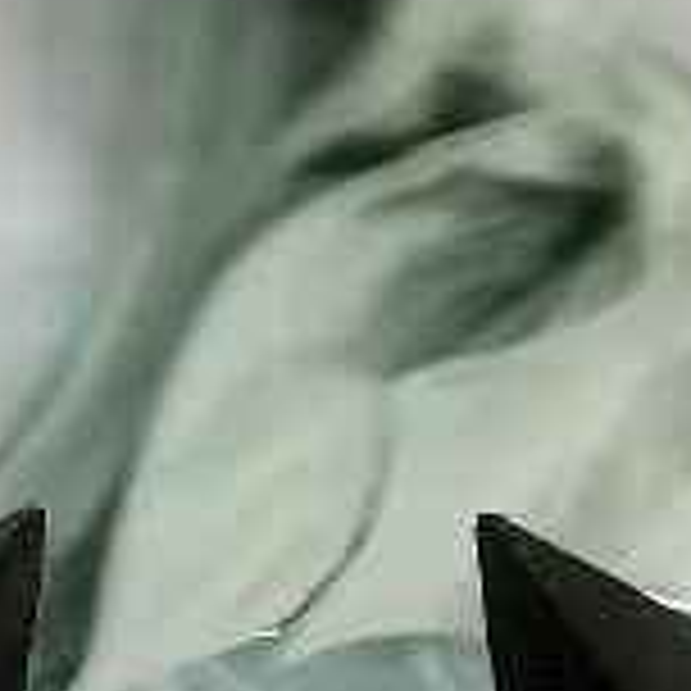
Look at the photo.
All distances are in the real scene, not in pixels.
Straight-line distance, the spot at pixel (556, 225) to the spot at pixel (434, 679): 170 mm.
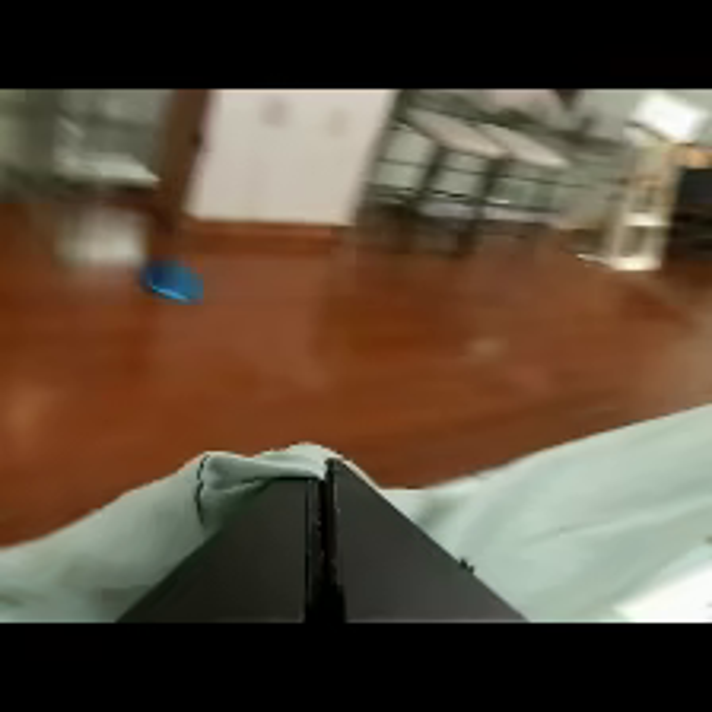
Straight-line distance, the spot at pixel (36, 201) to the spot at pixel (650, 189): 2290 mm.
